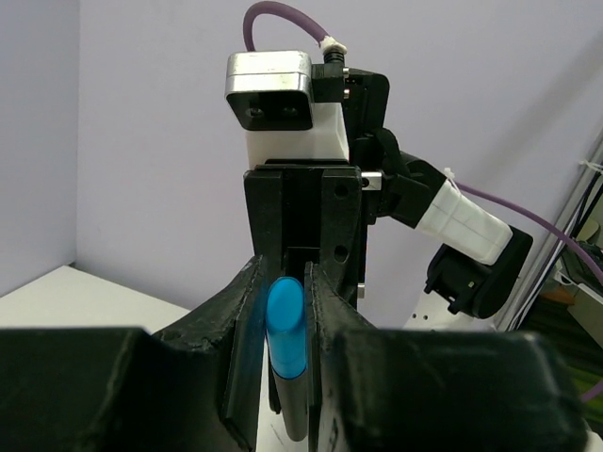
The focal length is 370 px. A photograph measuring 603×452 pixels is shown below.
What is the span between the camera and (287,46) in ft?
2.12

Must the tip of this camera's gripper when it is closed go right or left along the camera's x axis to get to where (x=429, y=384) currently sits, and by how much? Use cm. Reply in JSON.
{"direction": "right", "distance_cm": 1.7}

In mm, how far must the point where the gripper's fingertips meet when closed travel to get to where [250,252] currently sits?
705

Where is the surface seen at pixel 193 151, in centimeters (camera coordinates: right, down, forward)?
(-22.9, -16.6, 78.5)

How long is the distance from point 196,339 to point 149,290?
0.89 metres

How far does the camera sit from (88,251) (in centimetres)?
89.2

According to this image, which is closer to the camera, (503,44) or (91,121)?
(503,44)

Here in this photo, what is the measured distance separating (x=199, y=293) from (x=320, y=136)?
719 millimetres

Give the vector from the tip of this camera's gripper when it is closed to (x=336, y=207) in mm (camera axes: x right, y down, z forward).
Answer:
(26, -29, 61)

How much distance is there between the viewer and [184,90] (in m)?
0.74

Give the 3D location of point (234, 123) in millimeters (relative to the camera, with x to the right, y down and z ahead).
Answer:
(-136, -213, 745)

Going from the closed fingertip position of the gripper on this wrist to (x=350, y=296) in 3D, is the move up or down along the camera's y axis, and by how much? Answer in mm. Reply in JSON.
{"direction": "down", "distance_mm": 24}

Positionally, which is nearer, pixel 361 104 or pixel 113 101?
pixel 361 104

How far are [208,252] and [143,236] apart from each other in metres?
0.17

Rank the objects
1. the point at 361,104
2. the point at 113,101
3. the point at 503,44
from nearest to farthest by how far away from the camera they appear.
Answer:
1. the point at 361,104
2. the point at 503,44
3. the point at 113,101

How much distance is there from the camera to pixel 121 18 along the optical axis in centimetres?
71.6

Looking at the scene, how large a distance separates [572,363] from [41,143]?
9.821 ft

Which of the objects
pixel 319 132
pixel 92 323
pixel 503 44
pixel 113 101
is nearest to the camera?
pixel 319 132

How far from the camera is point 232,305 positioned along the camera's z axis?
97 millimetres

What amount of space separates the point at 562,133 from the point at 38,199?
1.01 m

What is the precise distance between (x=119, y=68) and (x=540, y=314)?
3.25m

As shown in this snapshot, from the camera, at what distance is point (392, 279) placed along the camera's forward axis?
31.19 inches

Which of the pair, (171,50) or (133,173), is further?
(133,173)

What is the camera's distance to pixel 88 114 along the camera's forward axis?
2.648 ft

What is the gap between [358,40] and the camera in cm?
61.8

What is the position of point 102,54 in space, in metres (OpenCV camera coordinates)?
(-0.409, -0.359, 0.751)

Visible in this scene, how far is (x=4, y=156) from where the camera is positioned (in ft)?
2.22
